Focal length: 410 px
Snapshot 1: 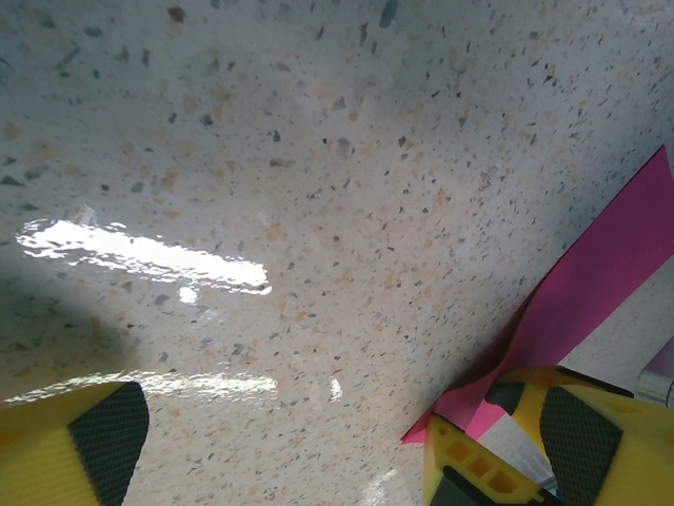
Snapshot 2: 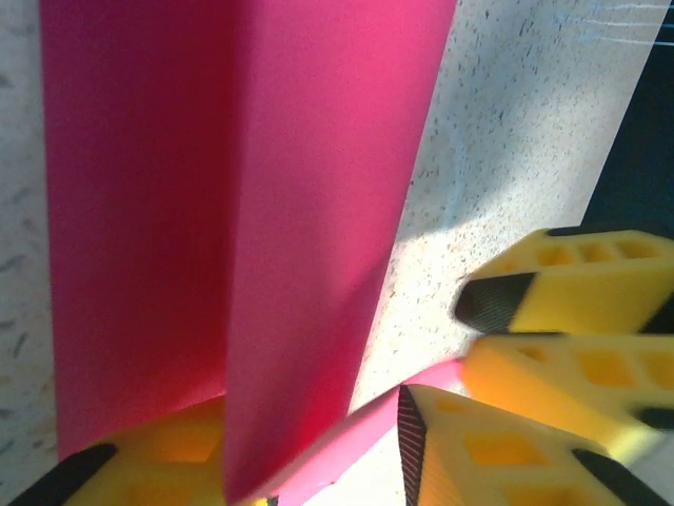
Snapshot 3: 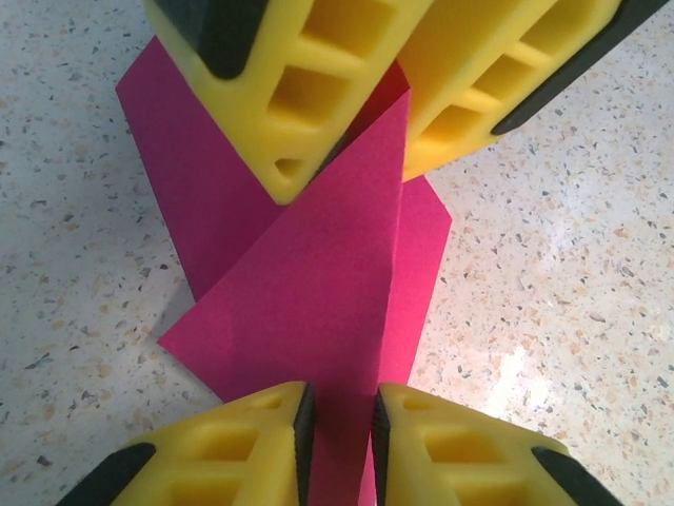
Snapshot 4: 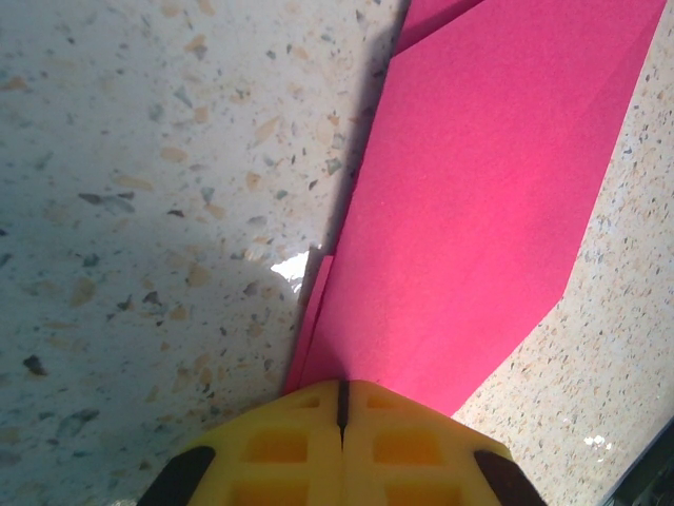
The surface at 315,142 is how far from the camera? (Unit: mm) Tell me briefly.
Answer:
Estimated at 72 mm.
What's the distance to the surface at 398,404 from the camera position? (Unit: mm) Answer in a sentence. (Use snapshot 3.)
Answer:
I'd estimate 77 mm.
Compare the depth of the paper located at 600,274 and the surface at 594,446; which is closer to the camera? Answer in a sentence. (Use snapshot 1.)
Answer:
Pretty sure it's the surface at 594,446.
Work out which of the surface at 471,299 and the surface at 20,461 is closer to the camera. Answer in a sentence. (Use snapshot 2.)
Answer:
The surface at 20,461 is nearer.
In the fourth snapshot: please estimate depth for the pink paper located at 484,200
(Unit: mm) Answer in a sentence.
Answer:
That's 98 mm.
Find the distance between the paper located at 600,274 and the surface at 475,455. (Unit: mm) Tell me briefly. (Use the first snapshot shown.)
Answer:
Just about 124 mm.
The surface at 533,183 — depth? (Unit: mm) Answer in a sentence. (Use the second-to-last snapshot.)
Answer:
The camera is 169 mm from the surface at 533,183.
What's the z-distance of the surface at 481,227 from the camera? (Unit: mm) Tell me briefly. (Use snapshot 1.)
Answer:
142 mm, roughly.
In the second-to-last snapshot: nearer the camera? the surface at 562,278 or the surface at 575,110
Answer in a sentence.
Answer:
Pretty sure it's the surface at 562,278.
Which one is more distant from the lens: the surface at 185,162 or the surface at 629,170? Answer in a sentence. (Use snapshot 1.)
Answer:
The surface at 629,170, it's more distant.
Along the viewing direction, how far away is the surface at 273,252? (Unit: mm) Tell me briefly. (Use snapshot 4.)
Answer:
74 mm, roughly.
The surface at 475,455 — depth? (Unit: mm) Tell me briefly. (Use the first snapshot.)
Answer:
184 mm from the camera.
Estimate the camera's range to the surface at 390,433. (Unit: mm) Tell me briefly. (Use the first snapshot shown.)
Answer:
Approximately 200 mm.
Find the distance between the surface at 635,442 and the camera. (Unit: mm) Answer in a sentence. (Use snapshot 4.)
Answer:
The depth is 252 mm.
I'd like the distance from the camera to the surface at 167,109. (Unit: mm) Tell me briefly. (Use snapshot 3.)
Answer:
138 mm.
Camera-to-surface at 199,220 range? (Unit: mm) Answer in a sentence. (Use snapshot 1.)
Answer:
I'd say 86 mm.
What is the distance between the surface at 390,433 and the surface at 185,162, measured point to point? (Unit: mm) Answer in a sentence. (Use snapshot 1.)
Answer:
It comes to 170 mm.
